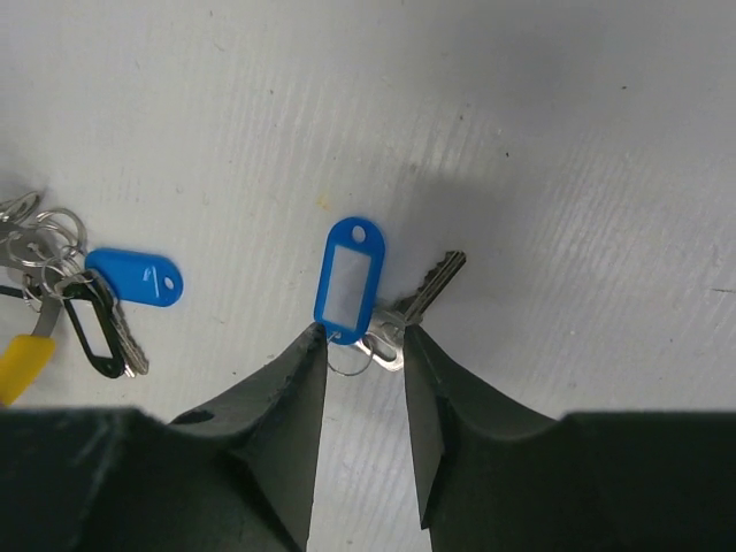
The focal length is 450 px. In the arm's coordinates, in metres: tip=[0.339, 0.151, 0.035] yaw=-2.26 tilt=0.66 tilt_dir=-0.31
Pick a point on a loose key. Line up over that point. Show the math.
Loose key: pixel (435, 284)
Spot straight below the gripper: (378, 315)
Offset right in the picture ~ 0.020 m
Offset up in the picture ~ 0.013 m
Picture right, in the arm's axes = (cos(yaw), sin(yaw)) = (cos(-2.26), sin(-2.26)) = (-0.636, -0.772)
Picture up, in the arm's axes = (-sin(yaw), cos(yaw)) = (0.772, -0.636)
Move = offset right * picture right + offset up * picture up = 0.020 * (-0.636, -0.772) + 0.013 * (0.772, -0.636) = (-0.003, -0.024) m
Goal = tip + move = (0.339, 0.151) + (-0.003, -0.024) = (0.336, 0.127) m
Length of the move = sqrt((-0.003)**2 + (-0.024)**2) = 0.024 m
Lined up before moving (within 0.02 m)? 0.024 >= 0.02, so no
